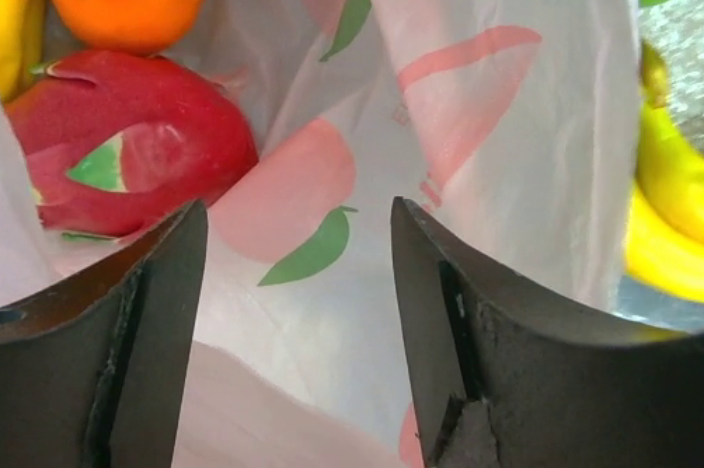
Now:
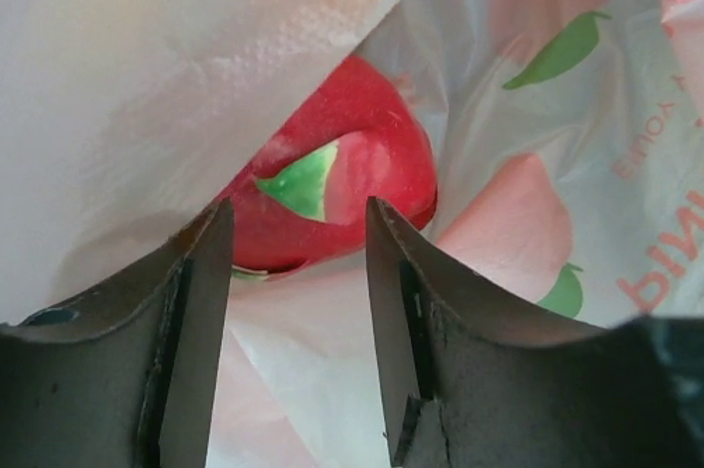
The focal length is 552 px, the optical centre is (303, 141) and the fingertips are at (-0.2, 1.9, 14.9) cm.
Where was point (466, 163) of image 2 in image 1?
[284, 125]
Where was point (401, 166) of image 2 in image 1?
[194, 140]
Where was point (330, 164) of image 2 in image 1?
[119, 151]
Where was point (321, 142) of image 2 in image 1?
[109, 136]
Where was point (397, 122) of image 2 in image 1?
[184, 108]
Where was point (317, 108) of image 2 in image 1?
[113, 111]
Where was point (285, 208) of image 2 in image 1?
[91, 186]
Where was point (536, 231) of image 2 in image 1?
[308, 183]
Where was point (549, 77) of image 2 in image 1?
[342, 48]
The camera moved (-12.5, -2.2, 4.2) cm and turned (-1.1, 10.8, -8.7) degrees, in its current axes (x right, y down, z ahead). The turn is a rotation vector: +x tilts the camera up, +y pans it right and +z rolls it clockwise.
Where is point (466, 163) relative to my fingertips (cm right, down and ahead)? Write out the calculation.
Match in image 1: (284, 125)
Lens distortion: small
Without the rotation = (284, 125) rotated by (1.1, -10.8, 8.7) degrees = (182, 103)
Shift in x = 182 - 466 = -284 px
Pixels from centre = 182 - 303 = -121 px
Depth = (focal length · move right - pixels from centre · move ahead) / shift = (552 · (-12.5) - (-121) · 4.2) / (-284) = (-6900 - (-508.2)) / (-284) = -6391.8 / (-284) = 22.5 cm
Right of the camera = (x - centre x) · depth / focal length = (466 - 303) · 22.5 / 552 = 6.6 cm
Down from the camera = (y - centre y) · depth / focal length = (163 - 141) · 22.5 / 552 = 0.9 cm
From the fingertips = (right, down, depth) - fingertips = (6.6, 0.9, 22.5) - (-0.2, 1.9, 14.9) = (6.8, -1.0, 7.6) cm
Between the fingers? no
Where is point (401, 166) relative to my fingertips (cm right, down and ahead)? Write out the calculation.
Match in image 1: (194, 140)
Lens distortion: small
Without the rotation = (194, 140) rotated by (1.1, -10.8, 8.7) degrees = (83, 103)
Shift in x = 83 - 401 = -318 px
Pixels from centre = 83 - 303 = -220 px
Depth = (focal length · move right - pixels from centre · move ahead) / shift = (552 · (-12.5) - (-220) · 4.2) / (-318) = (-6900 - (-924)) / (-318) = -5976 / (-318) = 18.8 cm
Right of the camera = (x - centre x) · depth / focal length = (401 - 303) · 18.8 / 552 = 3.3 cm
Down from the camera = (y - centre y) · depth / focal length = (166 - 141) · 18.8 / 552 = 0.9 cm
From the fingertips = (right, down, depth) - fingertips = (3.3, 0.9, 18.8) - (-0.2, 1.9, 14.9) = (3.5, -1.0, 3.9) cm
Between the fingers? no
